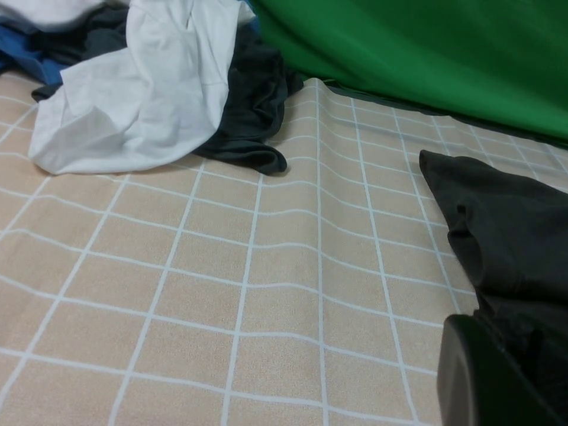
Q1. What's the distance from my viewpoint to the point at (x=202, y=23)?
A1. ~47.7 cm

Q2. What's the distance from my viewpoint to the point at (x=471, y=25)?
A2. ~60.2 cm

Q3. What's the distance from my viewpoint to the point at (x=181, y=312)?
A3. ~29.6 cm

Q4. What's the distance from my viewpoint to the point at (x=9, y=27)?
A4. ~49.6 cm

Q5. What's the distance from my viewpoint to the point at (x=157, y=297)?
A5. ~30.1 cm

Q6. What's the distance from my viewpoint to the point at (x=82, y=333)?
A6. ~26.9 cm

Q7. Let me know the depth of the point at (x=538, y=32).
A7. ~60.3 cm

